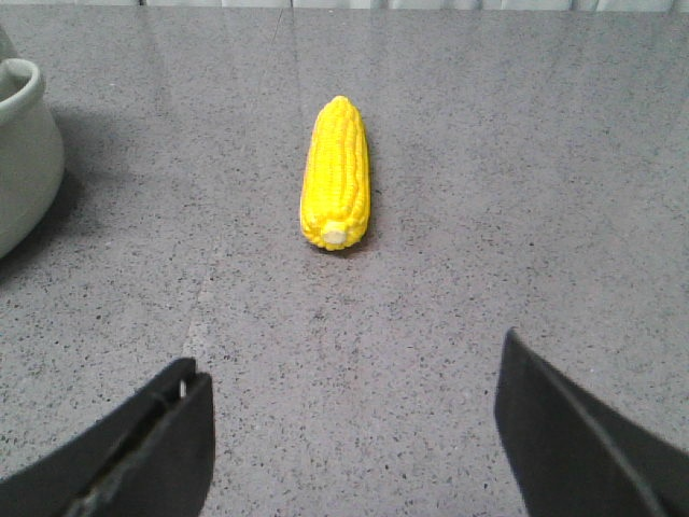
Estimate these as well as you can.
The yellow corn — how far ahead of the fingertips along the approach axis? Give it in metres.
0.260
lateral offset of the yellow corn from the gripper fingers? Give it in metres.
left by 0.008
